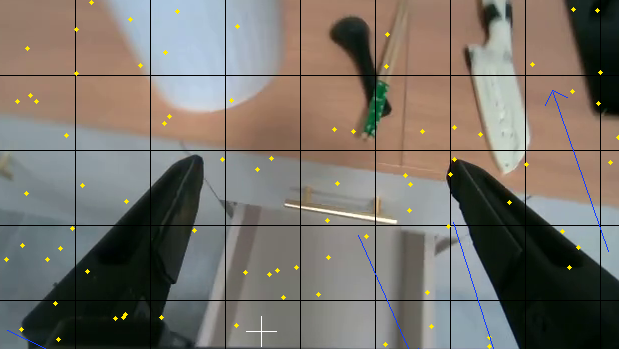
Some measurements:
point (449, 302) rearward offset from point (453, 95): 60.7cm
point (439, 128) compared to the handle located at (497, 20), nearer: point (439, 128)
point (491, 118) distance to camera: 33.2cm
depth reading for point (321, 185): 36.0cm
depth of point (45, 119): 33.8cm
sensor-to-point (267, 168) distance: 34.8cm
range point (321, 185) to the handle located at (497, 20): 29.9cm
